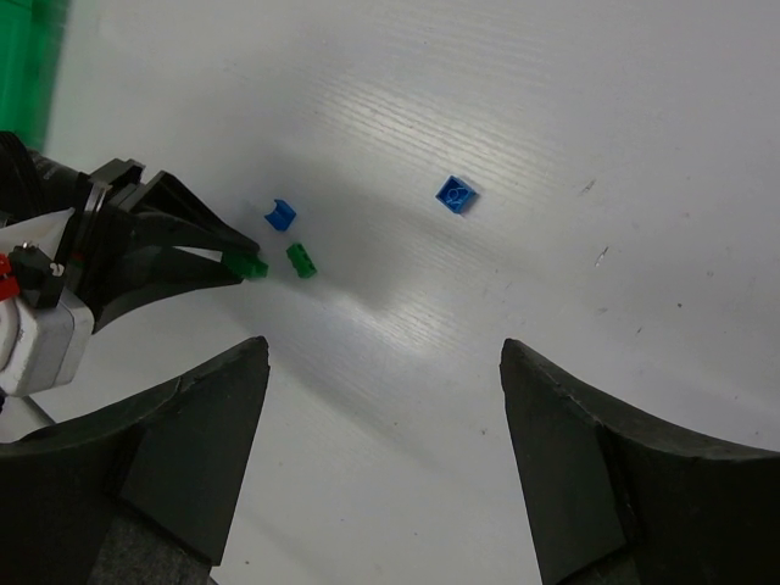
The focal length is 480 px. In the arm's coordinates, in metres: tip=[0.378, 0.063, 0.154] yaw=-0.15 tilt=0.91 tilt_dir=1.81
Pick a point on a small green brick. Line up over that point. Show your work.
Small green brick: pixel (305, 267)
Where the gripper would land: (501, 310)
Offset right in the image ≈ -0.134 m
Offset up in the image ≈ 0.024 m
Image right, in the arm's axes = (cos(yaw), sin(yaw)) = (cos(-0.15), sin(-0.15)) = (0.989, -0.149)
Image up, in the arm's axes = (-sin(yaw), cos(yaw)) = (0.149, 0.989)
Move = offset right × image right + offset up × image up = -0.134 × (0.989, -0.149) + 0.024 × (0.149, 0.989) = (-0.129, 0.044) m
Goal = tip + move = (0.378, 0.063) + (-0.129, 0.044) = (0.249, 0.107) m
Distance to move = √((-0.129)² + 0.044²) = 0.136 m
Already lined up (within 0.02 m)? 0.136 ≥ 0.02, so no
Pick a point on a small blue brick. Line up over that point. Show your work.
Small blue brick: pixel (456, 194)
Where the gripper would land: (501, 310)
Offset right in the image ≈ -0.025 m
Offset up in the image ≈ 0.067 m
Image right, in the arm's axes = (cos(yaw), sin(yaw)) = (cos(-0.15), sin(-0.15)) = (0.989, -0.149)
Image up, in the arm's axes = (-sin(yaw), cos(yaw)) = (0.149, 0.989)
Move = offset right × image right + offset up × image up = -0.025 × (0.989, -0.149) + 0.067 × (0.149, 0.989) = (-0.015, 0.070) m
Goal = tip + move = (0.378, 0.063) + (-0.015, 0.070) = (0.363, 0.133) m
Distance to move = √((-0.015)² + 0.070²) = 0.072 m
Already lined up (within 0.02 m)? 0.072 ≥ 0.02, so no
